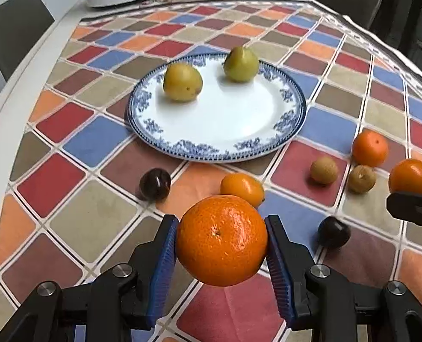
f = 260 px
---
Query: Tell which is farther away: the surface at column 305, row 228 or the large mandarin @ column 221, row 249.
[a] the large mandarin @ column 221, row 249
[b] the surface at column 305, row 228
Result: [b]
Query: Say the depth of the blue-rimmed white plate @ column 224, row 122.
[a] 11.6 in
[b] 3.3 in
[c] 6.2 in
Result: [a]
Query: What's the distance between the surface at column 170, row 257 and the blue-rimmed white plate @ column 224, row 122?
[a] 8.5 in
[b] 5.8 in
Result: [a]
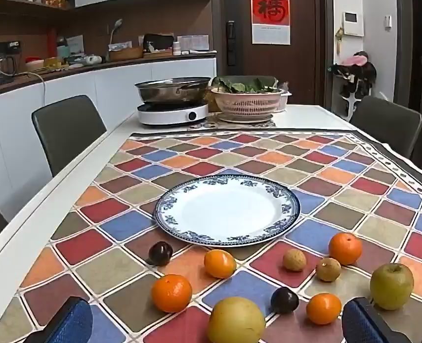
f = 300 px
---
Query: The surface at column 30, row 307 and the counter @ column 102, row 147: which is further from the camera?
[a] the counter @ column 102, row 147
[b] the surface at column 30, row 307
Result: [a]
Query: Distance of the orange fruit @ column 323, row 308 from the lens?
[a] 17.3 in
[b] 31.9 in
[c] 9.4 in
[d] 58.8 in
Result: [c]
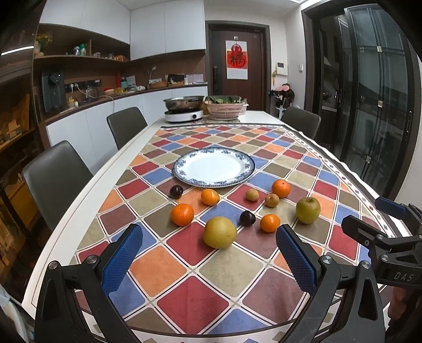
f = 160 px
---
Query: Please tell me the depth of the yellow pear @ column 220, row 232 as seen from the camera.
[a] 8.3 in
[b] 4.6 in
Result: [a]
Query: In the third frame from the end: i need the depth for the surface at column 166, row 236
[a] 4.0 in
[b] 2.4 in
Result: [a]
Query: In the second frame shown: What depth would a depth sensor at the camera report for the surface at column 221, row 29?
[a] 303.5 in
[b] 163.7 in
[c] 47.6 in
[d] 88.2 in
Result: [d]
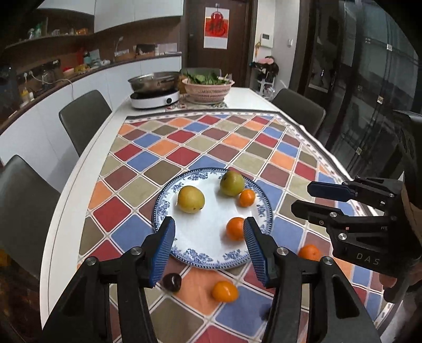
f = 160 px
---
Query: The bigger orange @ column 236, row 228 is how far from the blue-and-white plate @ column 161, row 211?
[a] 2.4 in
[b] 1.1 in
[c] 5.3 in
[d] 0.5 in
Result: [c]
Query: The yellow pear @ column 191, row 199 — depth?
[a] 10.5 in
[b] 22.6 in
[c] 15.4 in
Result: [a]
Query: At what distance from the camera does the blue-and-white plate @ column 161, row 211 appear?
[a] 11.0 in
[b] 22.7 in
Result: [a]
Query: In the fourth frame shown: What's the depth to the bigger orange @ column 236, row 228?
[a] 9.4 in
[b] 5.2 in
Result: [a]
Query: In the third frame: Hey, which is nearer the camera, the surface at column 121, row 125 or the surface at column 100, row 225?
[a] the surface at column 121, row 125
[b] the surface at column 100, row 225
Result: [b]
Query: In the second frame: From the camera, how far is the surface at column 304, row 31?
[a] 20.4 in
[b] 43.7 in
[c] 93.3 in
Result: [c]
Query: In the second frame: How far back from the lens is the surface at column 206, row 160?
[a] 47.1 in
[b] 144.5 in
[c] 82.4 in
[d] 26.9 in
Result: [d]
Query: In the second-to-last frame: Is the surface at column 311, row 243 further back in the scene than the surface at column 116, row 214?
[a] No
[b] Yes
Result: [a]
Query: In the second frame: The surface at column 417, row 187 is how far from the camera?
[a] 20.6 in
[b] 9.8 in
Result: [a]
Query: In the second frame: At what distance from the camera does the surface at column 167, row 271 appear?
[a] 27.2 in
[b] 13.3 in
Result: [b]
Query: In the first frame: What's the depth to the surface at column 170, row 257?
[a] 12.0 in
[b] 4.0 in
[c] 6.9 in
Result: [b]
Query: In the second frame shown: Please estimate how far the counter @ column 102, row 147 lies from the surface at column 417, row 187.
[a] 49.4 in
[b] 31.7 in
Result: [b]
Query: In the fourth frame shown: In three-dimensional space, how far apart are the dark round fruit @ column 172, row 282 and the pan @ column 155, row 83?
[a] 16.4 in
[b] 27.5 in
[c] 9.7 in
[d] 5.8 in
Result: [b]
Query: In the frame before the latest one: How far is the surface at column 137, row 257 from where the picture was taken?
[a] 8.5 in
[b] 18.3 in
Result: [a]
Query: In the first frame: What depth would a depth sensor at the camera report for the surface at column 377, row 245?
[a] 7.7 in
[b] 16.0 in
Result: [a]
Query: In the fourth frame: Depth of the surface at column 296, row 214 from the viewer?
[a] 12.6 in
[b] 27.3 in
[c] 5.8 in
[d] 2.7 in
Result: [c]
